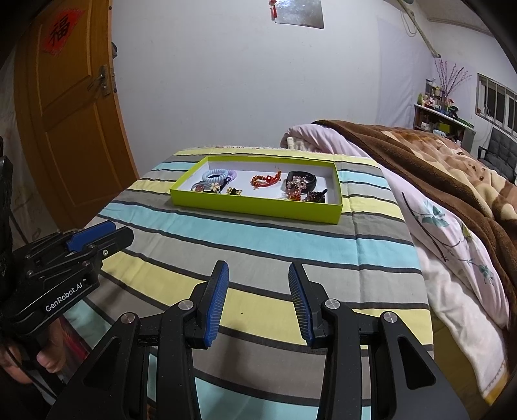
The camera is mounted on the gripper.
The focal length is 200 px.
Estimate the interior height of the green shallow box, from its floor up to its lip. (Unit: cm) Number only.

3

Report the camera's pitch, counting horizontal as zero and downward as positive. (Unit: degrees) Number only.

37

